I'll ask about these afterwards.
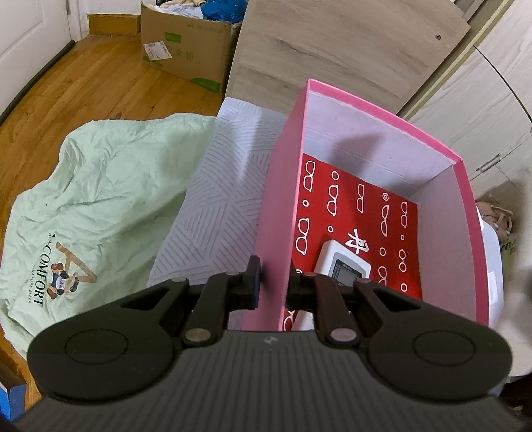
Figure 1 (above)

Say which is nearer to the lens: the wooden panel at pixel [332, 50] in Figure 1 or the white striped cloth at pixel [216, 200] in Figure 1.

the white striped cloth

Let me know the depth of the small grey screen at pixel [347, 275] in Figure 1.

approx. 21 cm

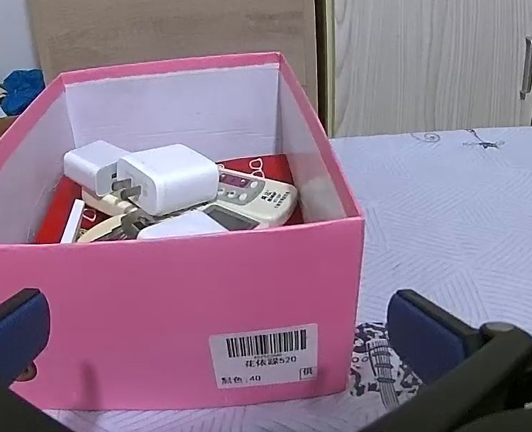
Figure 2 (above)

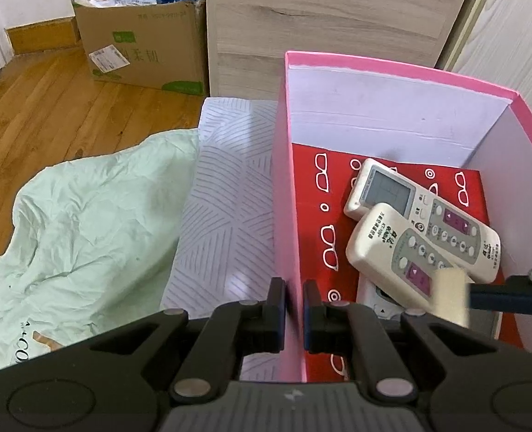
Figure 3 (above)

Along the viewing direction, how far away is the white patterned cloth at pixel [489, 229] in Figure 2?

approx. 40 cm

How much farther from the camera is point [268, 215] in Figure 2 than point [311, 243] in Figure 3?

17 cm

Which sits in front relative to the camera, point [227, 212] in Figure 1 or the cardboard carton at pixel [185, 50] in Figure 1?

point [227, 212] in Figure 1

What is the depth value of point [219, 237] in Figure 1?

approx. 21 cm

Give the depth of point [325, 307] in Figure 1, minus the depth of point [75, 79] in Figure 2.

-38 cm

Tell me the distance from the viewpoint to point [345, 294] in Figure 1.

approx. 9 cm

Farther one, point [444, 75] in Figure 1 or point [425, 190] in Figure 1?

point [444, 75] in Figure 1

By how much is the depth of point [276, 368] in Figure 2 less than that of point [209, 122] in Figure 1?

42 cm

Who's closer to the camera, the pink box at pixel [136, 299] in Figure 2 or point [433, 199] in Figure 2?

the pink box at pixel [136, 299] in Figure 2

